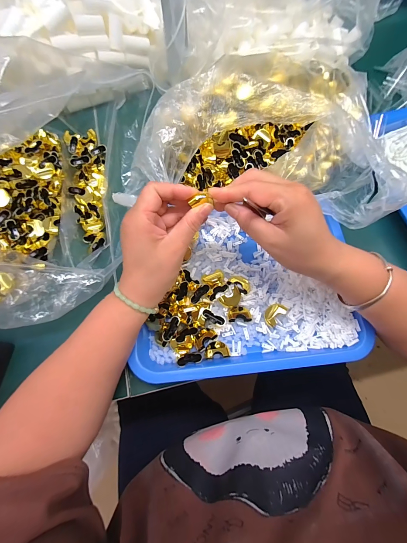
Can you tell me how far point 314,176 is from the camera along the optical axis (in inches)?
13.84

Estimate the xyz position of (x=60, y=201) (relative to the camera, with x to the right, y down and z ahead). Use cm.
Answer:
(-20.4, -10.0, 36.5)

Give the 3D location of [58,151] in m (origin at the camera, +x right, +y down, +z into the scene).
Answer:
(-0.221, -0.183, 0.391)

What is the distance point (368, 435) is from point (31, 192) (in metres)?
0.499

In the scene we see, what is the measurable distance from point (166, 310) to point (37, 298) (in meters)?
0.150

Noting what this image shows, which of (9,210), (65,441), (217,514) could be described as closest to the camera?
(217,514)

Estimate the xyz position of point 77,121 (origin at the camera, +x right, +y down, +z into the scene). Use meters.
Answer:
(-0.200, -0.239, 0.407)

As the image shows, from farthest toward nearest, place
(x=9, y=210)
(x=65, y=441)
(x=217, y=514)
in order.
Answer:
1. (x=9, y=210)
2. (x=65, y=441)
3. (x=217, y=514)

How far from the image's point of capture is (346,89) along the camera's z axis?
0.371 metres

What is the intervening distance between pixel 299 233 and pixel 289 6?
19.45 inches

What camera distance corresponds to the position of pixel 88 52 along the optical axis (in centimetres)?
38.9

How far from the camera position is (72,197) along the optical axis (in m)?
0.379

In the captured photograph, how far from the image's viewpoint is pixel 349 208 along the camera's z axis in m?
0.333

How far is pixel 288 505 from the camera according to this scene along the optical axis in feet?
0.720

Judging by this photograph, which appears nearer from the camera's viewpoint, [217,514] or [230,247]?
[217,514]

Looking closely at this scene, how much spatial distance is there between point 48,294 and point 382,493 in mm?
386

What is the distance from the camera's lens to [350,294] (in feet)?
0.848

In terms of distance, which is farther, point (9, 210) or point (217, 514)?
point (9, 210)

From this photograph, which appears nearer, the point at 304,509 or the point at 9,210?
the point at 304,509

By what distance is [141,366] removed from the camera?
0.289 meters

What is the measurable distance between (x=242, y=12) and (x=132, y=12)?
0.181 m

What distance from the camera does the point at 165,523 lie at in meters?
0.207

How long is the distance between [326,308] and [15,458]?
1.150 ft
